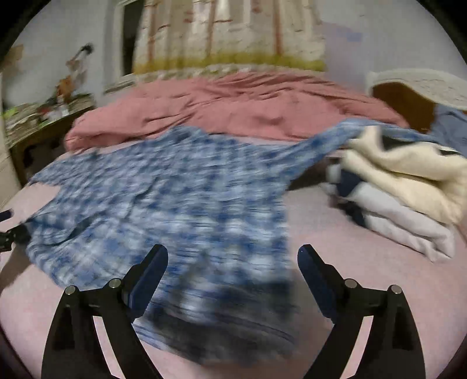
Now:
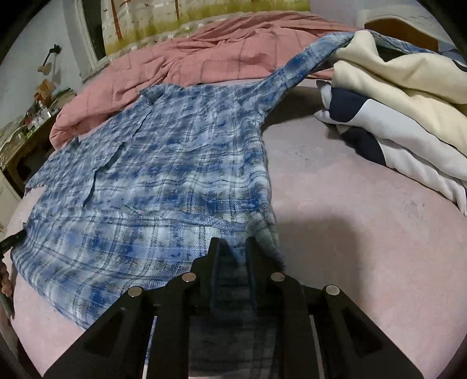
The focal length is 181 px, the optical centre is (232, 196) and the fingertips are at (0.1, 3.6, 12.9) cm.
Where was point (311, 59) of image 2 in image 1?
[329, 144]
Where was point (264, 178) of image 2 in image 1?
[287, 233]
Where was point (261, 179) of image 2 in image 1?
[285, 234]
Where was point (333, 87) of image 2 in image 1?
[340, 169]
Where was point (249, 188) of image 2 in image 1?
[275, 239]
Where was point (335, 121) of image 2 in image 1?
[338, 195]
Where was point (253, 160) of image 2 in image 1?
[279, 220]
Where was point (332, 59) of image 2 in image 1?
[344, 147]
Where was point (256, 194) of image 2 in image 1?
[281, 243]
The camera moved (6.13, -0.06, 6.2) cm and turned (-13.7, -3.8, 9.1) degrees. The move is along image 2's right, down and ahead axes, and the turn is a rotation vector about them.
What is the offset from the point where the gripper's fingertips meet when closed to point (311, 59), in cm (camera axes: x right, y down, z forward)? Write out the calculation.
Match in image 1: (329, 144)
Lens distortion: too large to triangulate
Estimated depth ≈ 16.6 cm
Right of the camera ≈ 10.2 cm
Down from the camera ≈ -17.8 cm
Offset = (right, down, depth) - fingertips = (10.2, -17.8, 16.6) - (0.1, 3.6, 12.9) = (10.1, -21.4, 3.7) cm
Between the fingers? no
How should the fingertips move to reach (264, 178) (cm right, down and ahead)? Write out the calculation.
Match in image 1: (287, 233)
Lens distortion: too large to triangulate
Estimated depth ≈ 15.1 cm
Right of the camera = (x - centre x) * depth / focal length = (264 - 232) * 15.1 / 181 = 2.7 cm
Down from the camera = (y - centre y) * depth / focal length = (178 - 196) * 15.1 / 181 = -1.5 cm
Offset = (right, down, depth) - fingertips = (2.7, -1.5, 15.1) - (0.1, 3.6, 12.9) = (2.6, -5.1, 2.2) cm
Between the fingers? no
